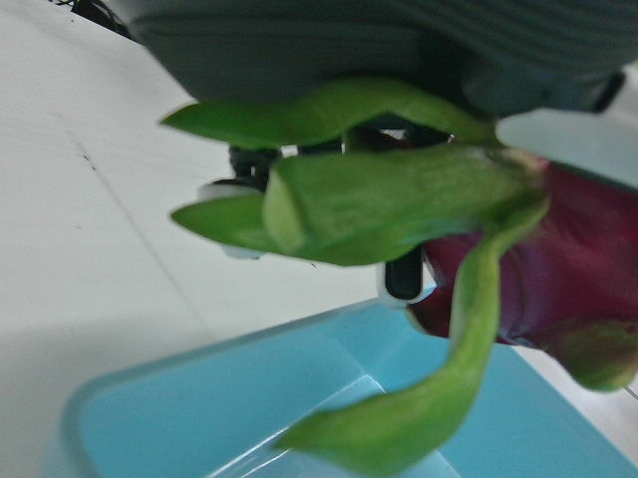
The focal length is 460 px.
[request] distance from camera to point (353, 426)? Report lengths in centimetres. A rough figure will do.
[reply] 9 centimeters
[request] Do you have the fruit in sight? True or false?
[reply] true
